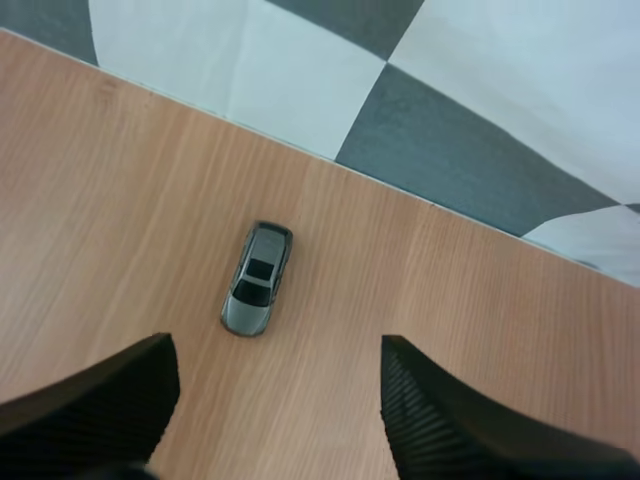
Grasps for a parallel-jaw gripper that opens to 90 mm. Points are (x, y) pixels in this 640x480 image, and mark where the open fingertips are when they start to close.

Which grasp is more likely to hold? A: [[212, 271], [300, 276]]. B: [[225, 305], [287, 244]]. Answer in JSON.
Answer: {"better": "A", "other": "too_narrow"}

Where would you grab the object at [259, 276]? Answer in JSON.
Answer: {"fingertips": [[216, 266], [294, 292]]}

